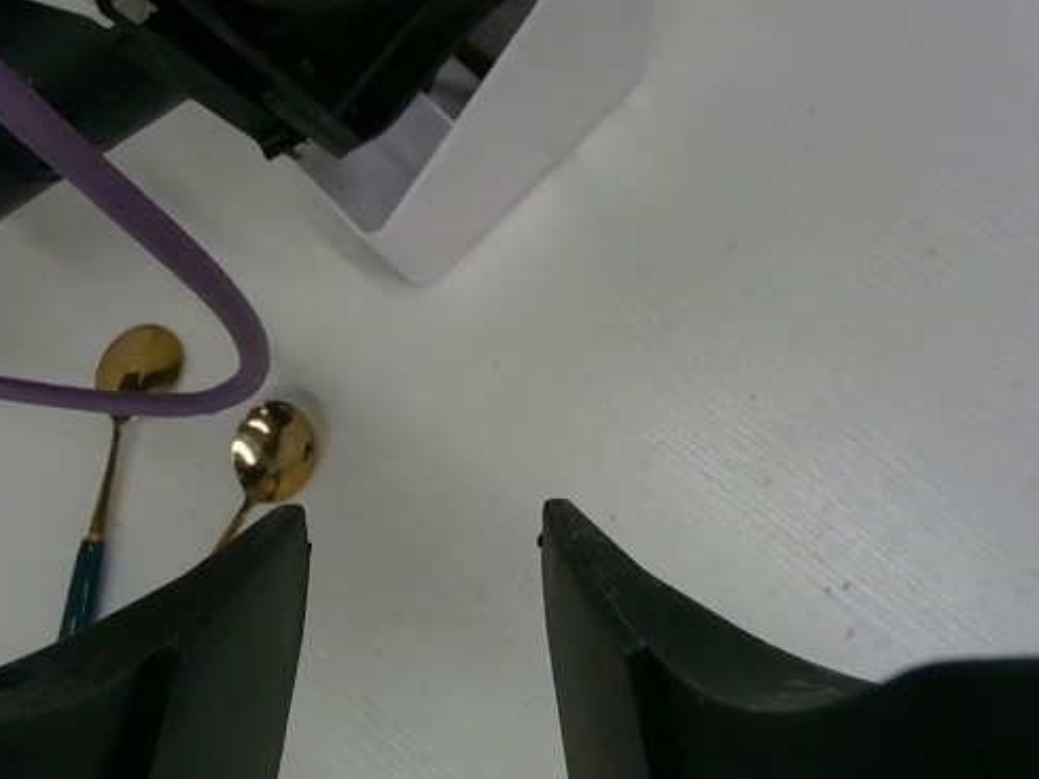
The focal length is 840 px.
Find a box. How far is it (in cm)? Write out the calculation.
Position in the image: (514, 113)
Edge pixels: (351, 228), (652, 3)
Size in pixels = sqrt((652 - 351)**2 + (228 - 3)**2) = 376 px
True size ~ 14.0 cm
Distance = focal length * true size / size in pixels = 840 * 14.0 / 376 = 31.3 cm
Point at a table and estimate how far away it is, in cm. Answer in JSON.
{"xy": [416, 514], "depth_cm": 36.2}
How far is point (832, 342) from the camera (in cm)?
33.7
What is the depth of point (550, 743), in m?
0.341
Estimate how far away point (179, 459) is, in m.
0.384
